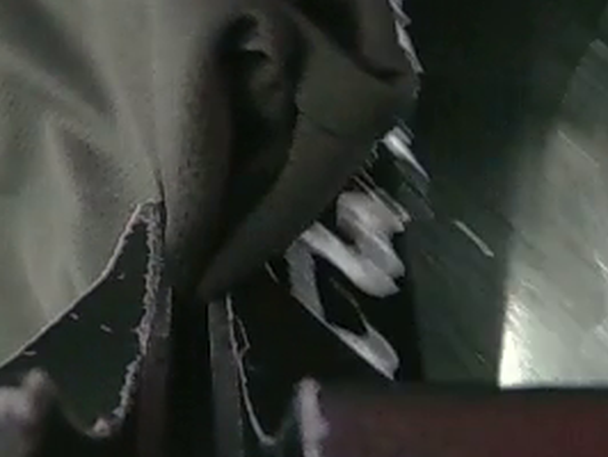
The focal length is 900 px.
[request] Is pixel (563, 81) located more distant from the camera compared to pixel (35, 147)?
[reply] no
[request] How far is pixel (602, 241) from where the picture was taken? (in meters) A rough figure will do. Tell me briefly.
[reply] 0.15 metres or so.
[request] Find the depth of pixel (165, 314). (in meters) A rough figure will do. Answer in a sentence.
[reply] It's roughly 0.10 metres from the lens.
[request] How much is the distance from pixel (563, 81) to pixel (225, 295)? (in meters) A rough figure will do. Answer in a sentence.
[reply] It's about 0.07 metres.
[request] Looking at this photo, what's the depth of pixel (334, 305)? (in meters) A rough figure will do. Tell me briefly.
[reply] About 0.19 metres.
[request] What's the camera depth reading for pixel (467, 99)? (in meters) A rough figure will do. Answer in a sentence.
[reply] The depth is 0.15 metres.
